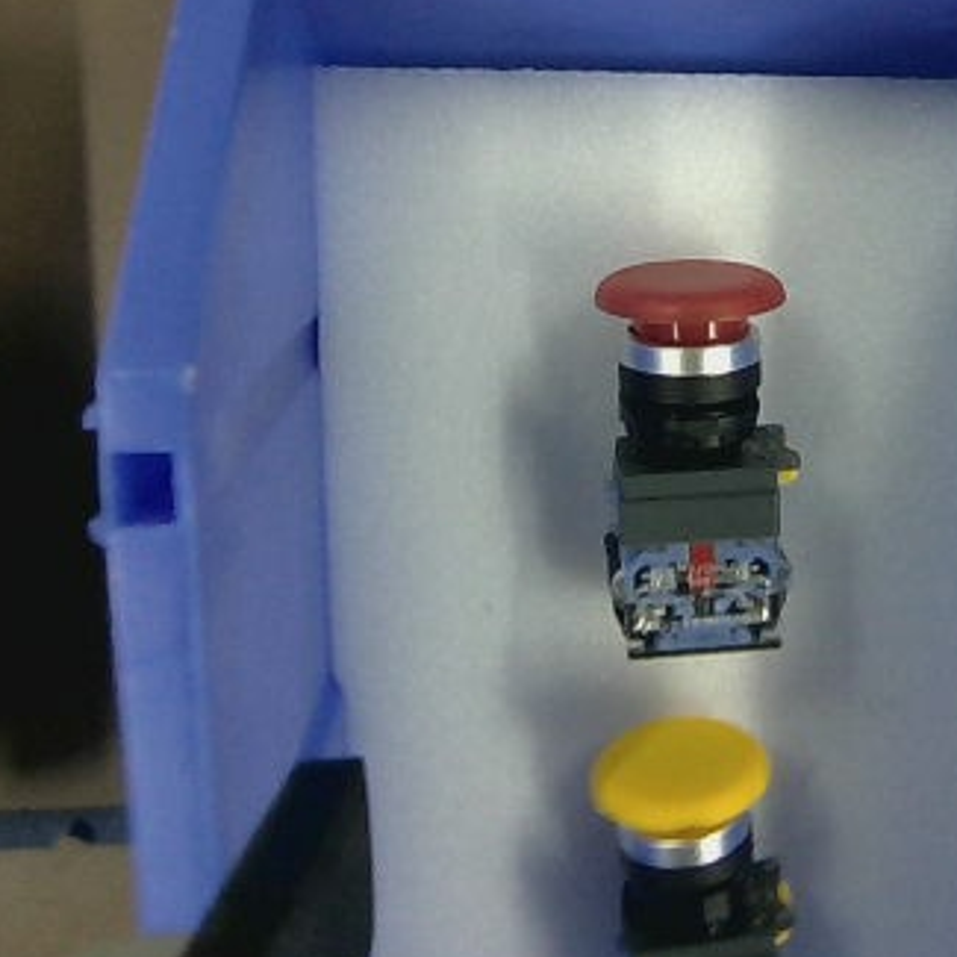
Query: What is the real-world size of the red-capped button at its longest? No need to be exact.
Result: I'd guess 37 mm.
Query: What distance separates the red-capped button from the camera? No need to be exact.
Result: It's about 265 mm away.
